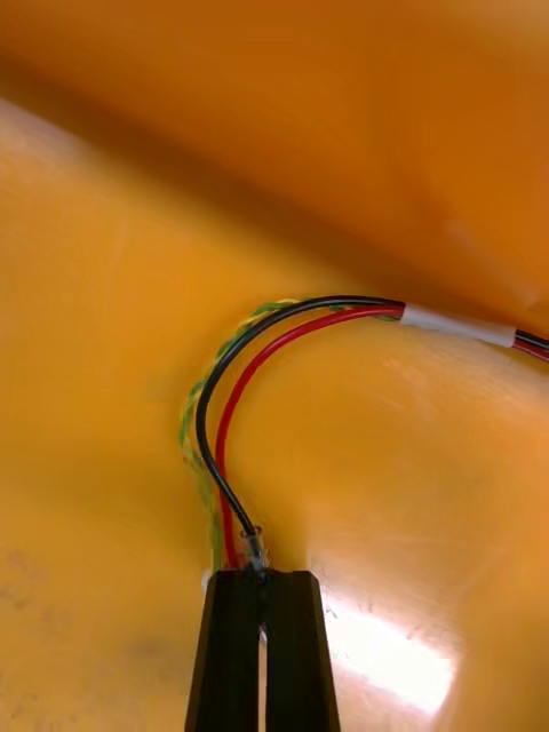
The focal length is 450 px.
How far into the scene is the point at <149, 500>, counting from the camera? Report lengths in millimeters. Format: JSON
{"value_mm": 104}
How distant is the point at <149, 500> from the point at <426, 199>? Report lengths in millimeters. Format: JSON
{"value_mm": 89}
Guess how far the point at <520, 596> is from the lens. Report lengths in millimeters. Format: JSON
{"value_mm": 116}
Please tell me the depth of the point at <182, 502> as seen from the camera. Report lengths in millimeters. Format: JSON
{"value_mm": 105}
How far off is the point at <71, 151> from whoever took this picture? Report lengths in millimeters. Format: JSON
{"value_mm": 85}
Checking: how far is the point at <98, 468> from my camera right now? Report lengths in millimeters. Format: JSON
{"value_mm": 101}
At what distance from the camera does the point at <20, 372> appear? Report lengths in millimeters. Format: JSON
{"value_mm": 95}
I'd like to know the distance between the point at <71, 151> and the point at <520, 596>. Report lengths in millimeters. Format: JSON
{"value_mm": 148}
